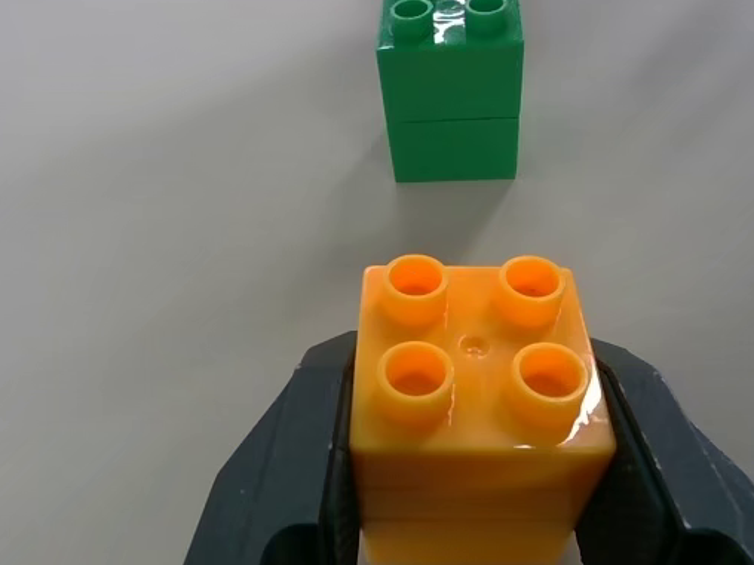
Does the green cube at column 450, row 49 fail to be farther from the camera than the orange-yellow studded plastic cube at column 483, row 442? no
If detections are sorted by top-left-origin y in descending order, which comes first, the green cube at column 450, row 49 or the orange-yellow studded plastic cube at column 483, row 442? the orange-yellow studded plastic cube
